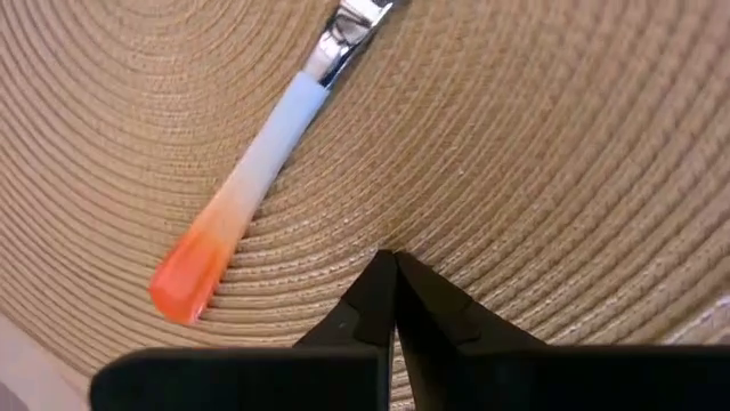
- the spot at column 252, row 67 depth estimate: 10.5 cm
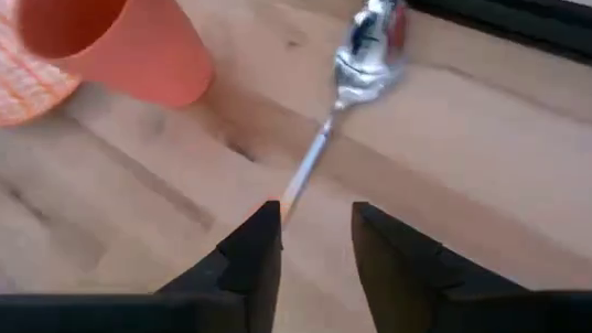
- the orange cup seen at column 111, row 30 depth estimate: 16.5 cm
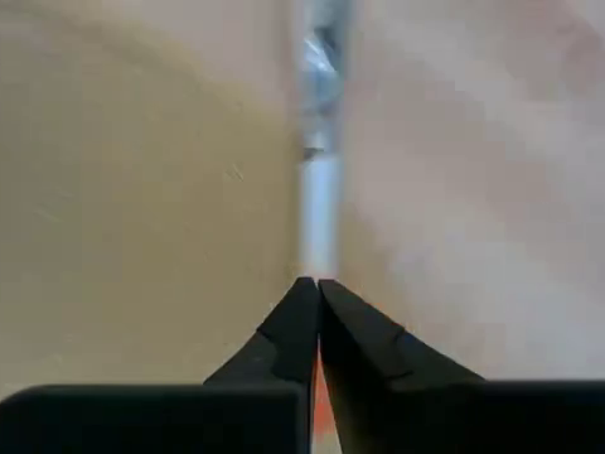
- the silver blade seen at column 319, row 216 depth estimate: 14.7 cm
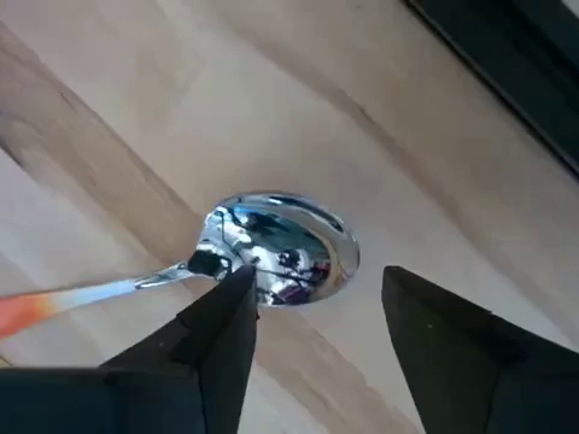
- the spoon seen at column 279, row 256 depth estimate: 12.7 cm
